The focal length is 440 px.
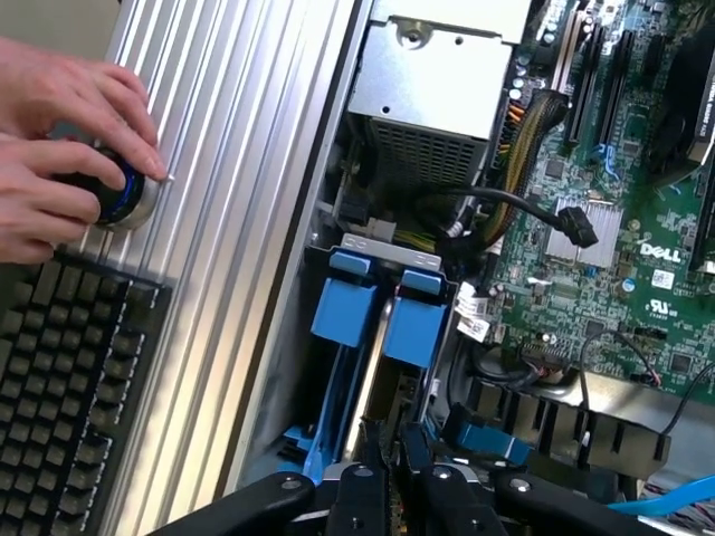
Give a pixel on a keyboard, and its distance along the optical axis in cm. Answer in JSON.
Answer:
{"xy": [63, 379], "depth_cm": 34.2}

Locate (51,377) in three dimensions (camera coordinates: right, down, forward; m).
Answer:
(-0.240, 0.083, 0.343)

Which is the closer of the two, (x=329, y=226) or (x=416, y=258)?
(x=416, y=258)

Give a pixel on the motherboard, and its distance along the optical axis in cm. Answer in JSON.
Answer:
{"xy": [603, 200], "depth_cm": 31.3}

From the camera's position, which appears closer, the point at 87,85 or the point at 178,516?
the point at 87,85

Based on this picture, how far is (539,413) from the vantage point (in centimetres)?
23.7

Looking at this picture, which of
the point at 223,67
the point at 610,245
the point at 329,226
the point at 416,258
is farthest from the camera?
the point at 223,67

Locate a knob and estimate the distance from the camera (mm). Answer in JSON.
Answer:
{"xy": [117, 195], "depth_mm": 356}

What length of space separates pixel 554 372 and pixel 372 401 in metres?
0.172

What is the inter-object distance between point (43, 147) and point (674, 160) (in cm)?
40.1

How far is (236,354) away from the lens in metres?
0.364

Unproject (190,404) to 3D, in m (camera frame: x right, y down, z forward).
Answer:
(-0.138, 0.110, 0.364)

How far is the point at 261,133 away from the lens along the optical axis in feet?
1.252

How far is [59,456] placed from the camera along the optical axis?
0.334m

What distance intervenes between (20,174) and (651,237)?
1.412ft

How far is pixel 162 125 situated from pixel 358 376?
316mm

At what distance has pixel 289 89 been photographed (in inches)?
15.06

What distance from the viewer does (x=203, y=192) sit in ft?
1.256

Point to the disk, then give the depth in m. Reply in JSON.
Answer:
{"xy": [409, 331], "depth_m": 0.189}

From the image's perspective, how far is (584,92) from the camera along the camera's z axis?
12.42 inches

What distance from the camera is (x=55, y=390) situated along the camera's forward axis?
34.1 centimetres
